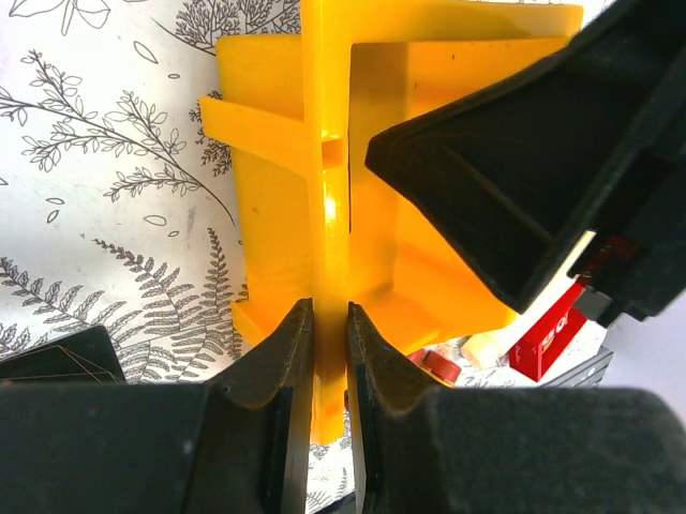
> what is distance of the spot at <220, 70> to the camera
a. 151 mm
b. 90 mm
a
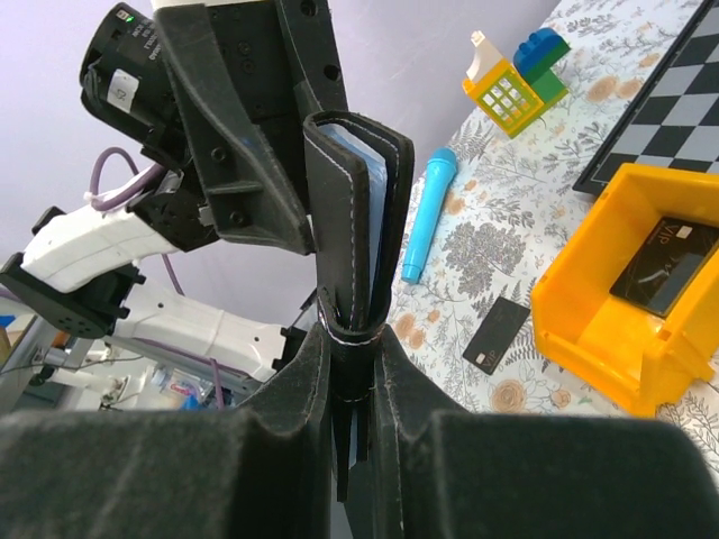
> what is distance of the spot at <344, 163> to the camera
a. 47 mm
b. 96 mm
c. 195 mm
b
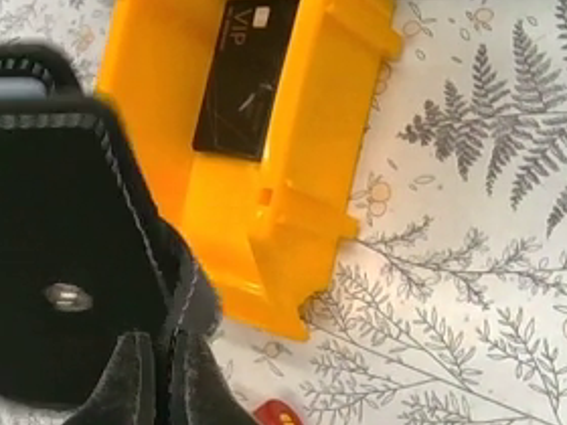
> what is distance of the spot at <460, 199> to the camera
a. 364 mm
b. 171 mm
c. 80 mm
a
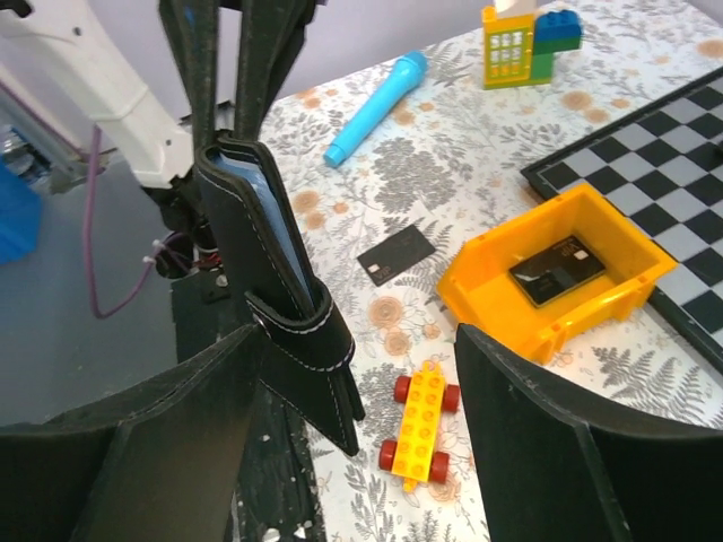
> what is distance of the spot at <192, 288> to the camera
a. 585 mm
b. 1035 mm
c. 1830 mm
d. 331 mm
a
